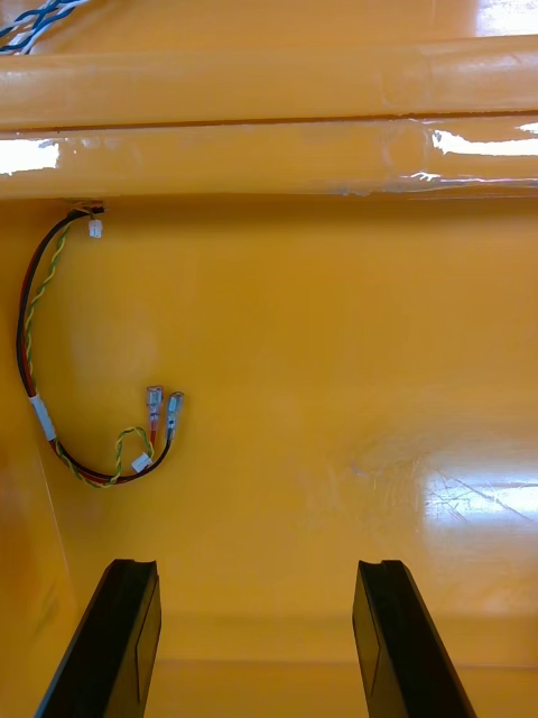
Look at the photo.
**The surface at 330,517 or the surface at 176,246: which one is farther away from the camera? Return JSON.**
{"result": "surface at 330,517"}

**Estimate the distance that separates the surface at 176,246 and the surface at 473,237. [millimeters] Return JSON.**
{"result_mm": 119}

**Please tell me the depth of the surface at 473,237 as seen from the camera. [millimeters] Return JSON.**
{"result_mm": 175}

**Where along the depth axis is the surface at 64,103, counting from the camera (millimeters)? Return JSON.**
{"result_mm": 104}

